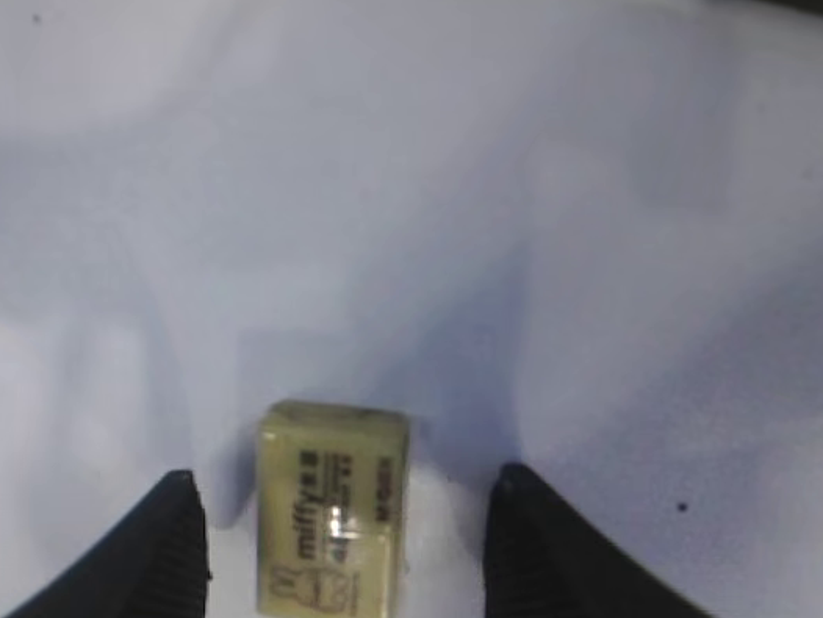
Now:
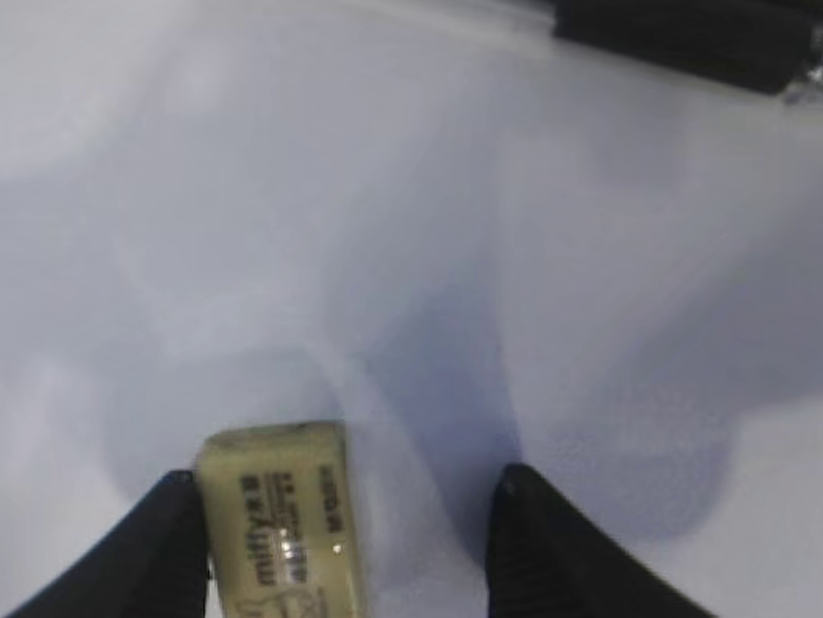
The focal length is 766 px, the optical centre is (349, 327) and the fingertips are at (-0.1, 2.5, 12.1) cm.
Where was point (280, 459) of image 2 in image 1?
[343, 441]
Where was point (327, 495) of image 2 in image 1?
[382, 485]
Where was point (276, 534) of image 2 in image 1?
[324, 511]
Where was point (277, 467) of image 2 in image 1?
[338, 448]
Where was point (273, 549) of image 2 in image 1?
[318, 526]
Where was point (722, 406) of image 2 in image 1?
out of view
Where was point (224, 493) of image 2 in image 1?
[281, 463]
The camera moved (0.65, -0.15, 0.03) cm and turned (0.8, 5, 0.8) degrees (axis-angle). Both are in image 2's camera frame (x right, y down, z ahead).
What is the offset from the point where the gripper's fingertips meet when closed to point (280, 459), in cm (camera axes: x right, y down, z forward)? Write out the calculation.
Match in image 1: (343, 441)
Lens distortion: small
With the camera's turn undone = (343, 441) rotated by (-0.8, -5, -0.8) degrees = (278, 453)
Disparity in y = 453 − 459 = -6 px, too small to triangulate
Estimated depth ≈ 11.2 cm
Right of the camera = (x − centre x) × depth ÷ focal length = (280 − 349) × 11.2 ÷ 766 = -1.0 cm
Down from the camera = (y − centre y) × depth ÷ focal length = (459 − 327) × 11.2 ÷ 766 = 1.9 cm
From the fingertips = (right, down, depth) − fingertips = (-1.0, 1.9, 11.2) − (-0.1, 2.5, 12.1) = (-0.9, -0.6, -0.9) cm
Between the fingers? yes
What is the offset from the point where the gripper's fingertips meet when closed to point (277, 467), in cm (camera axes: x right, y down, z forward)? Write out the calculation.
Match in image 1: (338, 448)
Lens distortion: small
With the camera's turn undone = (338, 448) rotated by (-0.8, -5, -0.8) degrees = (273, 460)
Disparity in y = 460 − 467 = -7 px, too small to triangulate
Estimated depth ≈ 11.2 cm
Right of the camera = (x − centre x) × depth ÷ focal length = (277 − 349) × 11.2 ÷ 766 = -1.1 cm
Down from the camera = (y − centre y) × depth ÷ focal length = (467 − 327) × 11.2 ÷ 766 = 2.0 cm
From the fingertips = (right, down, depth) − fingertips = (-1.1, 2.0, 11.2) − (-0.1, 2.5, 12.1) = (-1.0, -0.5, -0.9) cm
Between the fingers? yes
